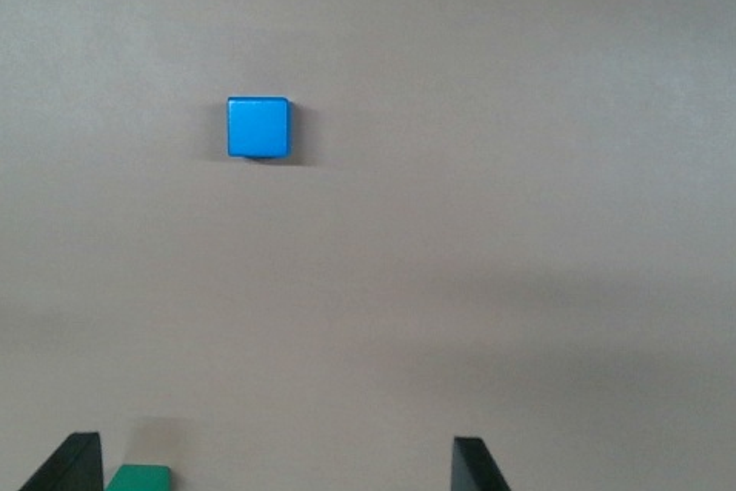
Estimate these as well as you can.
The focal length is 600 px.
Query: Specify the displacement of the fingertips to the bright blue matte cube at (259, 120), resolved along the gripper's left-right, up-down and forward-back axes. I need it in centimetres. Leave out the unit. Positive means right and down and forward.
Result: (-3.9, -11.6, 35.5)
